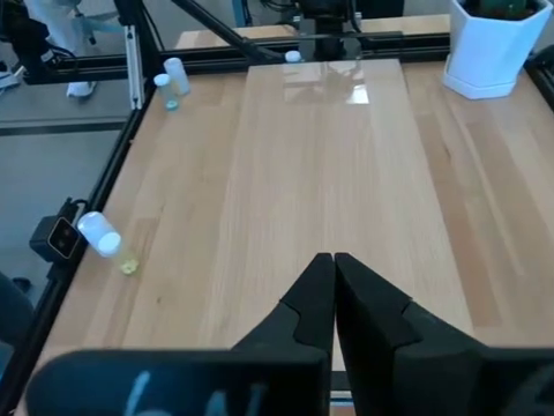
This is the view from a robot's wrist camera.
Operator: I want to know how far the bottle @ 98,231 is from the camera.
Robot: 45.5 cm
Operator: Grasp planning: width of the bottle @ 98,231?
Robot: 3.1 cm
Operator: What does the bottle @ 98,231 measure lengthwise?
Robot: 9.3 cm
